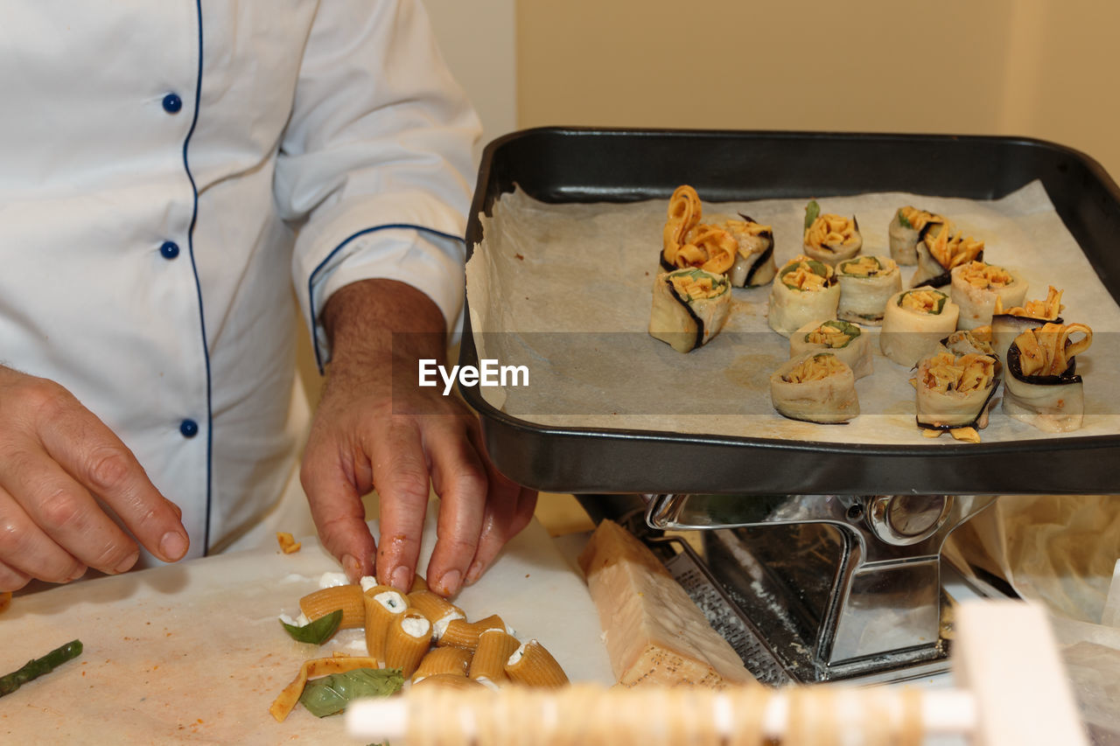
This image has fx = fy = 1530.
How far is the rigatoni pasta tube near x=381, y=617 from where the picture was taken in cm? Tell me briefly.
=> The rigatoni pasta tube near x=381, y=617 sits 80.4 centimeters from the camera.
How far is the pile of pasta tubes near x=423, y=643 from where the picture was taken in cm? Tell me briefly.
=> The pile of pasta tubes near x=423, y=643 sits 79.1 centimeters from the camera.
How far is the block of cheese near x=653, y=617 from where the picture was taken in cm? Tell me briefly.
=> The block of cheese near x=653, y=617 sits 78.4 centimeters from the camera.
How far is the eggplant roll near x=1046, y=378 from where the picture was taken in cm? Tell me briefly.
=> The eggplant roll near x=1046, y=378 sits 80.2 centimeters from the camera.
